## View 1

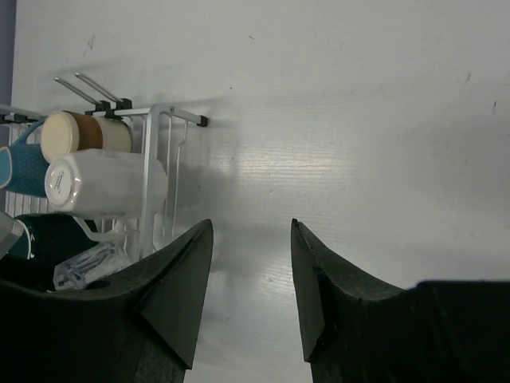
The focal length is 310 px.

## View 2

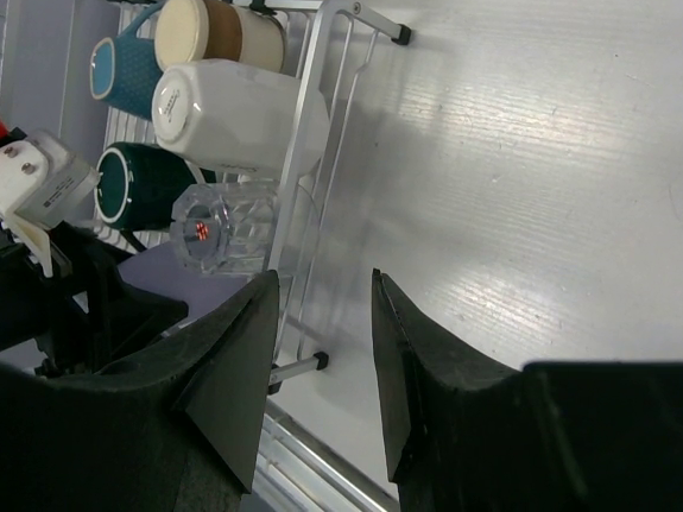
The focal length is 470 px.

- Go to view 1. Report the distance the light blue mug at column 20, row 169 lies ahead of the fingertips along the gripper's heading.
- Approximately 18 centimeters.
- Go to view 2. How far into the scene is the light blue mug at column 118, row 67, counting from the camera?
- Roughly 38 centimeters from the viewpoint.
